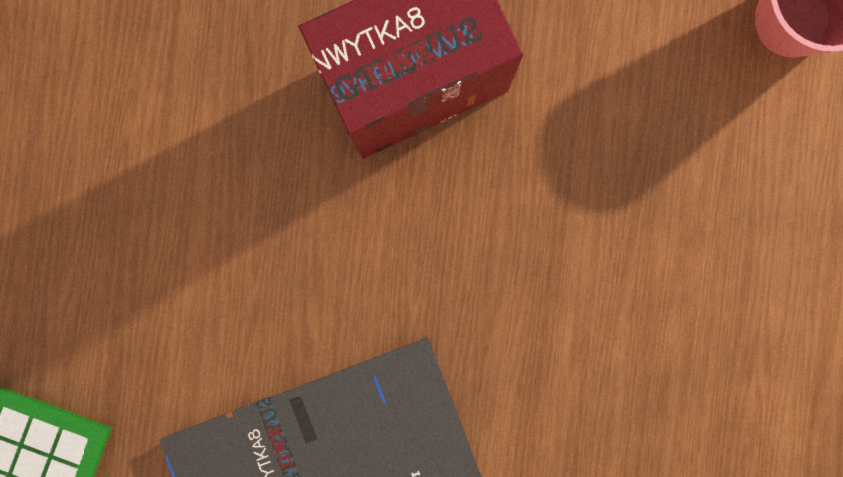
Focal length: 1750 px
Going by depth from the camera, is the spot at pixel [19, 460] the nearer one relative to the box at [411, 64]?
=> Nope
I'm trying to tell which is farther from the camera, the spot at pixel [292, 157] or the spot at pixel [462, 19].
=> The spot at pixel [292, 157]
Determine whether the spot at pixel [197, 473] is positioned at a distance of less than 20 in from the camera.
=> Nope
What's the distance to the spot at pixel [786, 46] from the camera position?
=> 39.7 in
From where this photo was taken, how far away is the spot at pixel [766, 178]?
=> 41.9 in
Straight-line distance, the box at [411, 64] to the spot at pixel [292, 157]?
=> 7.8 in
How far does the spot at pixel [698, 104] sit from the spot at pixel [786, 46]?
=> 3.0 in
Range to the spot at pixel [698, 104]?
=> 42.0 in
